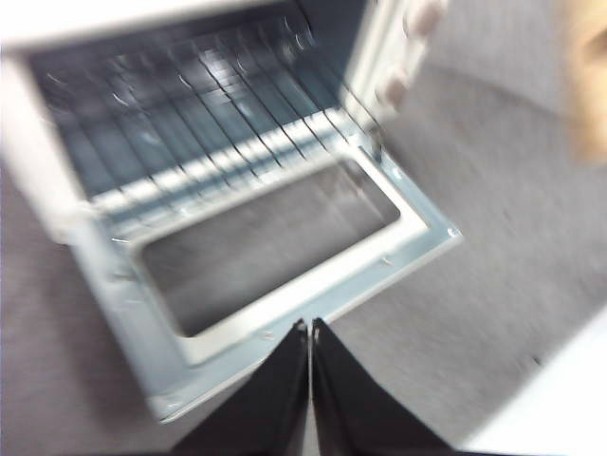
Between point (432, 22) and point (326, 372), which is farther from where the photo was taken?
point (432, 22)

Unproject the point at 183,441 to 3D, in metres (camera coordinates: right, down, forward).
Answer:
(-0.020, 0.034, 0.068)

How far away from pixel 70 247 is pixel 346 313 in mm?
240

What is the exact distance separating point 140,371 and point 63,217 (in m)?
0.126

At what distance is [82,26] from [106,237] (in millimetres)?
167

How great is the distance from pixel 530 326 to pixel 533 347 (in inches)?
0.79

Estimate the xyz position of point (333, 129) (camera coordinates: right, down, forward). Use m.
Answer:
(0.023, -0.102, 0.442)

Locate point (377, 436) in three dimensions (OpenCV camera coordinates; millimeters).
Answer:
(11, 33, 68)

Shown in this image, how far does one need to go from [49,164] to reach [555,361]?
43.1 cm

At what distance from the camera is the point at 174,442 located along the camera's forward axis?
0.301m

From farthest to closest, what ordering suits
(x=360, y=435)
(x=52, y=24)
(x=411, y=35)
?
(x=411, y=35), (x=52, y=24), (x=360, y=435)

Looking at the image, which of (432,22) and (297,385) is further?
(432,22)

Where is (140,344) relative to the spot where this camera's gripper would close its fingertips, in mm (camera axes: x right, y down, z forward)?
(-114, 48, 165)

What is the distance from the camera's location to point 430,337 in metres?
0.379

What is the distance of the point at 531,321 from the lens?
0.407 m

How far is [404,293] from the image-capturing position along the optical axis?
0.398 metres

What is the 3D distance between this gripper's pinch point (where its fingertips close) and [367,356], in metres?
0.254

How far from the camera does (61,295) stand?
0.339m

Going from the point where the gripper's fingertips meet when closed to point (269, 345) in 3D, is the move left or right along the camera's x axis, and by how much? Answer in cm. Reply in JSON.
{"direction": "left", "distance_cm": 3.0}

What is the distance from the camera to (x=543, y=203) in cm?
49.3

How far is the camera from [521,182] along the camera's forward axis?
0.504 meters

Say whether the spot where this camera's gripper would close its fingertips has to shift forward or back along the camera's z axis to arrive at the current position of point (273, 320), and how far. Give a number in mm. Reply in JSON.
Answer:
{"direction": "forward", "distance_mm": 195}

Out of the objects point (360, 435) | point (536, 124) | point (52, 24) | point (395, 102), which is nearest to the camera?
point (360, 435)

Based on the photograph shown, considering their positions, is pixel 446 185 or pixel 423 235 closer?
pixel 423 235

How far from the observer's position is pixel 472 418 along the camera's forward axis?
0.349m

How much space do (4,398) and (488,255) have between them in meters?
0.427

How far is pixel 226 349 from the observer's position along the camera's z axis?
0.300 metres
